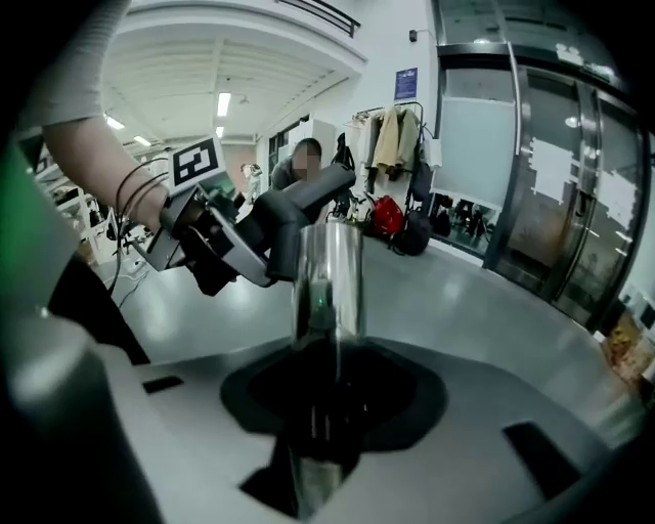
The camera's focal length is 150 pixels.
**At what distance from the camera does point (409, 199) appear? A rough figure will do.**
around 1.4 m

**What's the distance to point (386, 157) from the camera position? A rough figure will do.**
around 1.2 m

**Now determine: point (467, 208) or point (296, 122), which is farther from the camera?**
point (296, 122)

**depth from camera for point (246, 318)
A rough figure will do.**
around 0.6 m

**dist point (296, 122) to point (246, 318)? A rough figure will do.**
around 5.2 m

